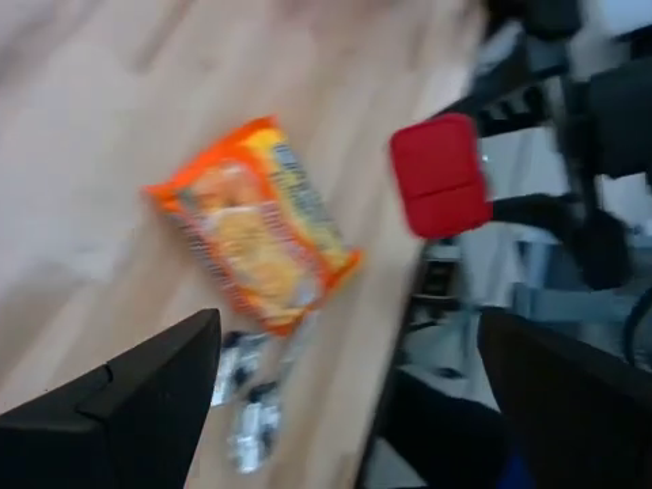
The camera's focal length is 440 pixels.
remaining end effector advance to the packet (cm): 18.9
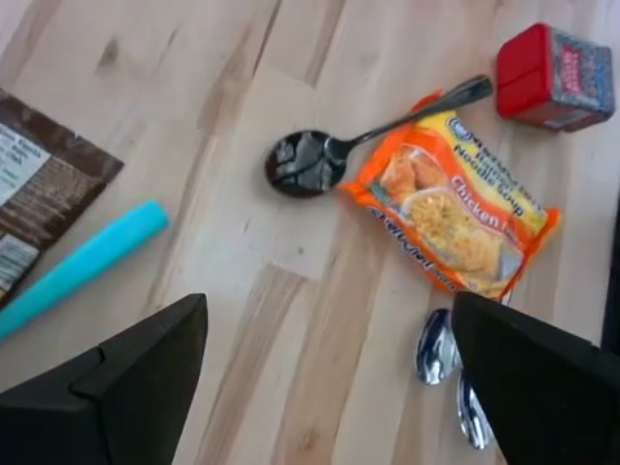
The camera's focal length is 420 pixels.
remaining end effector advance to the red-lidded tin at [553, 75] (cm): 24.3
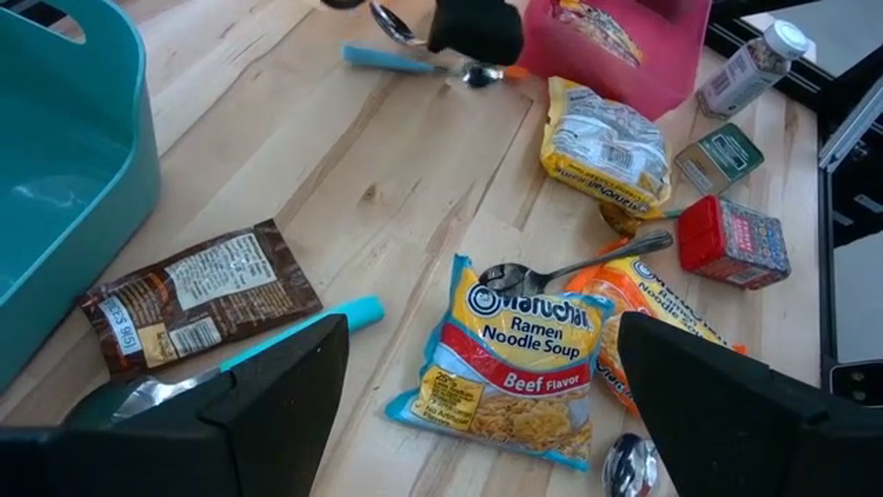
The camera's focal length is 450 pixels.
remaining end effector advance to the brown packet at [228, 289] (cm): 16.6
